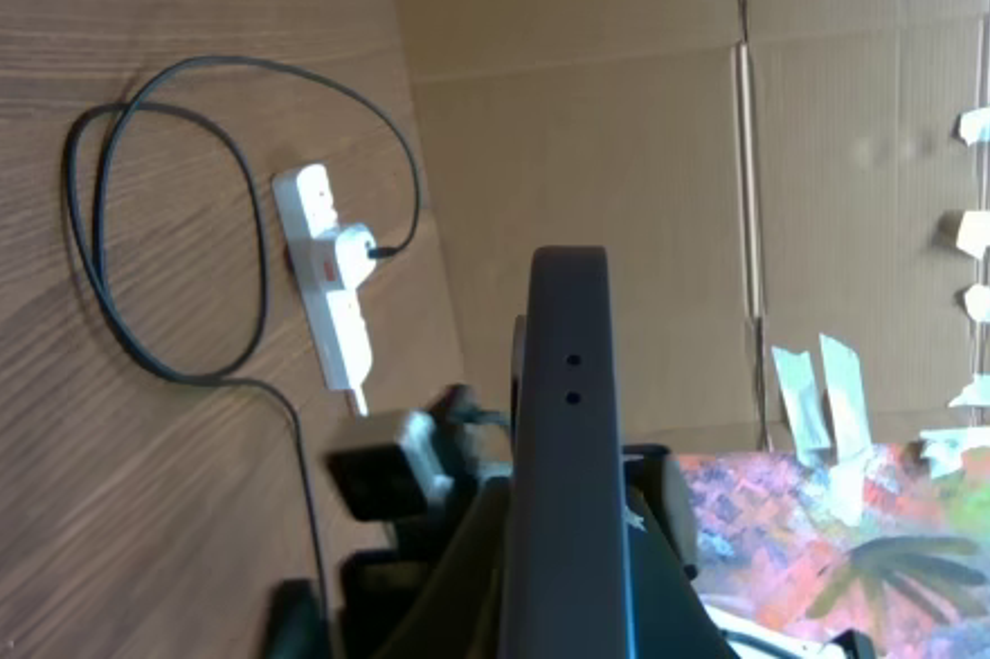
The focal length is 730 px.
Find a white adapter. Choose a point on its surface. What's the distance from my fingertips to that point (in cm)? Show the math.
Where the fingertips would meet: pixel (566, 514), depth: about 9.5 cm
White adapter: pixel (329, 246), depth: about 61.8 cm
Ahead = object depth - fingertip depth = 61.8 - 9.5 = 52.3 cm
Right of the fingertips: about -20.6 cm
Down from the fingertips: about -4.1 cm
Total distance = sqrt(ahead^2 + right^2 + down^2) = sqrt(52.3^2 + (-20.6)^2 + (-4.1)^2) = 56.4 cm
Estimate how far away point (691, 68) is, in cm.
93.7
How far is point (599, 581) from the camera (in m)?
0.067
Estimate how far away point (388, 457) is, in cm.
29.6
